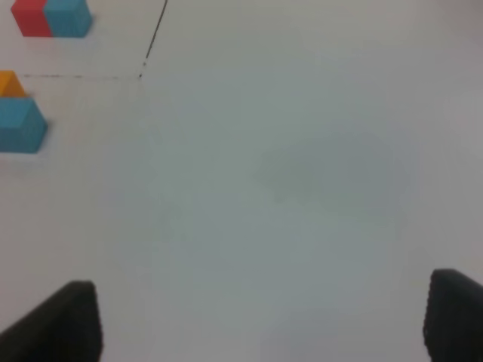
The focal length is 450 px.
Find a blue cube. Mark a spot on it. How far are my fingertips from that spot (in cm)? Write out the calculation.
Where the fingertips would meet: pixel (257, 300), depth ≈ 12.0 cm
Blue cube: pixel (19, 124), depth ≈ 43.6 cm
Forward = object depth - fingertip depth = 43.6 - 12.0 = 31.6 cm
Right of the fingertips ≈ -21.4 cm
Down from the fingertips ≈ -8.8 cm
Total distance = √(forward² + right² + down²) = √(31.6² + (-21.4)² + (-8.8)²) = 39.2 cm
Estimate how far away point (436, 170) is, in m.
0.434
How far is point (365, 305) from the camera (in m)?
0.353
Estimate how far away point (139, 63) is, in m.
0.544
